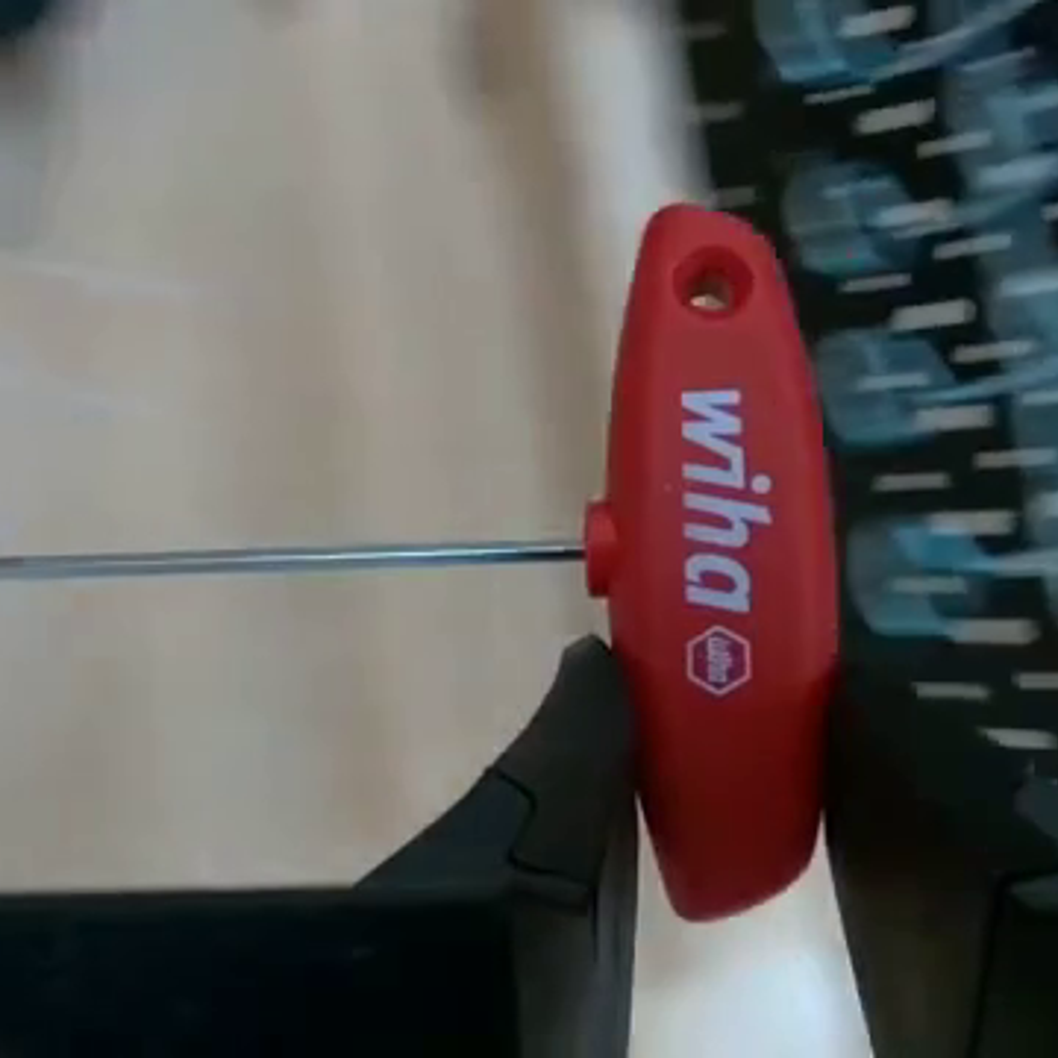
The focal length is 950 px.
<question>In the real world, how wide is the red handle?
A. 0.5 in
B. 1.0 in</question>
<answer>B</answer>
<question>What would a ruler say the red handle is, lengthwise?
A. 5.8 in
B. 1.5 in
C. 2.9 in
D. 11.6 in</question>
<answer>C</answer>
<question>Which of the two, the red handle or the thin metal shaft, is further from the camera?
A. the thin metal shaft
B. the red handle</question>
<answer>A</answer>
